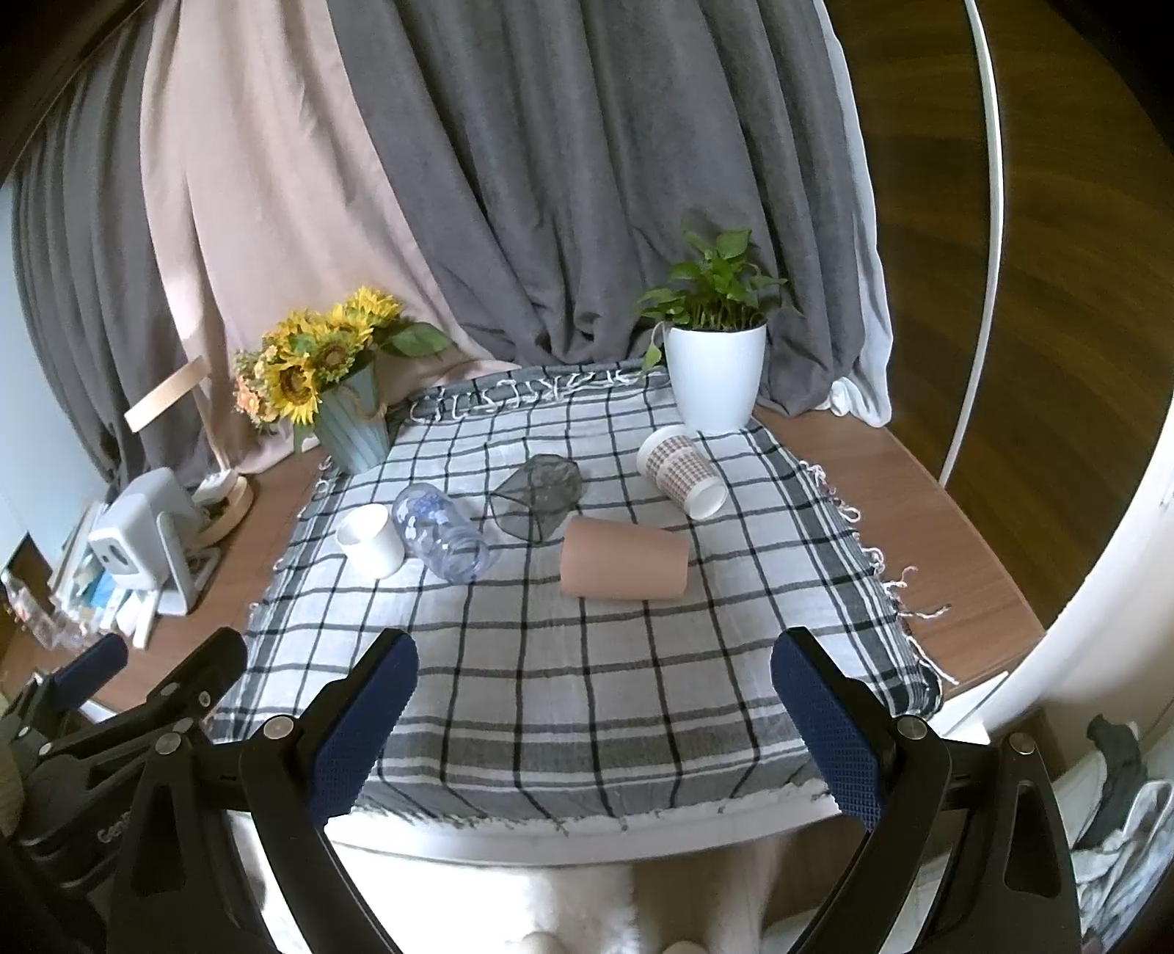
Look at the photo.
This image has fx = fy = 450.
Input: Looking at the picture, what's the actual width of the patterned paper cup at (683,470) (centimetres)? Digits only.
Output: 6.0
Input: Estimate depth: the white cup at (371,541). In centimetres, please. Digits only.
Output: 43.9
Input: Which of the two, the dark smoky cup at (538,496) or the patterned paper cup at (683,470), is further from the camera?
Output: dark smoky cup
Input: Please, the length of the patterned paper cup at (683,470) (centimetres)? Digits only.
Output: 11.2
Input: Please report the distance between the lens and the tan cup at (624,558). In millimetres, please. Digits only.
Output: 381
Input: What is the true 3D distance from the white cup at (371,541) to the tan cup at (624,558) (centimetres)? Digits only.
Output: 26.8
